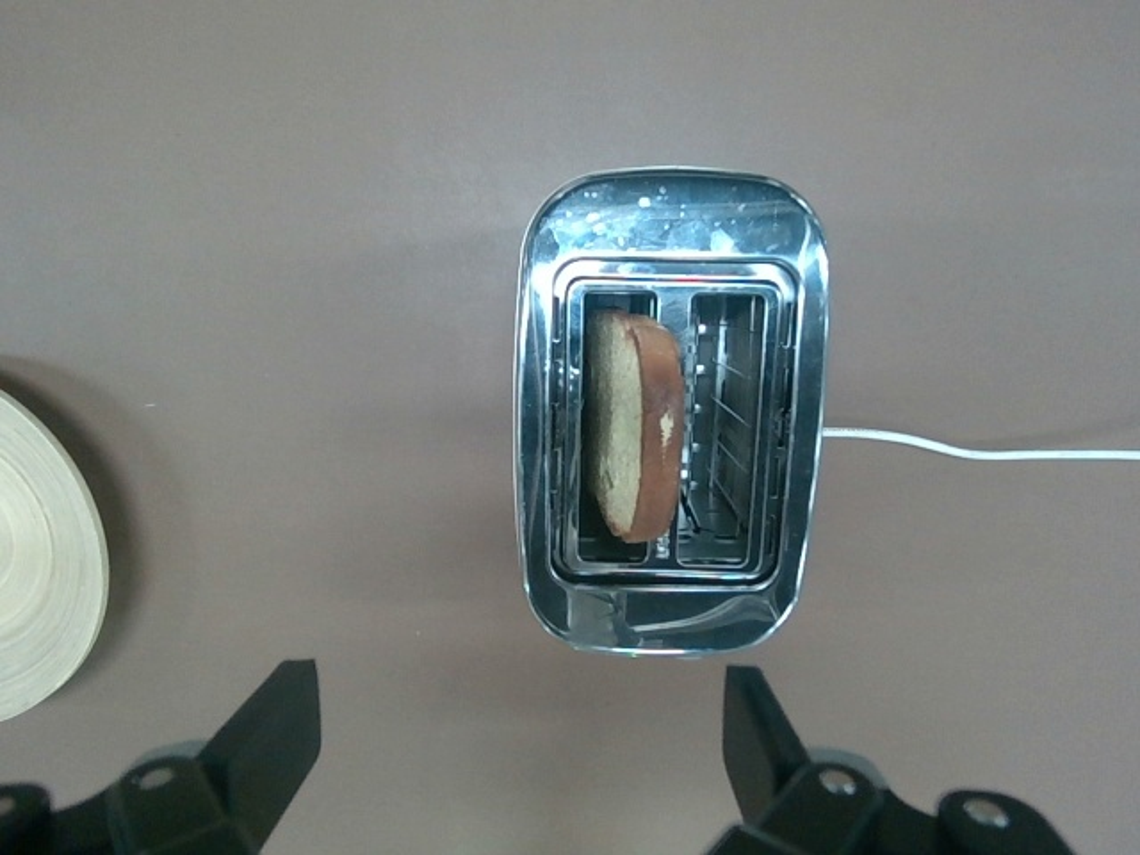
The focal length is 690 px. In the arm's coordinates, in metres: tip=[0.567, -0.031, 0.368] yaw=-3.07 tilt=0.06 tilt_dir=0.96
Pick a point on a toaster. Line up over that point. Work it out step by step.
Toaster: pixel (667, 205)
Where the gripper would land: (563, 486)
Gap right in the image ~ 0.050 m
Gap up in the image ~ 0.137 m
Image right, in the arm's axes = (cos(yaw), sin(yaw)) = (cos(-3.07), sin(-3.07)) = (-0.997, -0.072)
Image up, in the arm's axes = (-sin(yaw), cos(yaw)) = (0.072, -0.997)
Move = gap right * image right + gap up * image up = 0.050 * (-0.997, -0.072) + 0.137 * (0.072, -0.997) = (-0.040, -0.140) m
Goal = tip + move = (0.567, -0.031) + (-0.040, -0.140) = (0.527, -0.171) m
Distance to move = sqrt((-0.040)**2 + (-0.140)**2) = 0.146 m
Already lined up (within 0.02 m)? 0.146 >= 0.02, so no
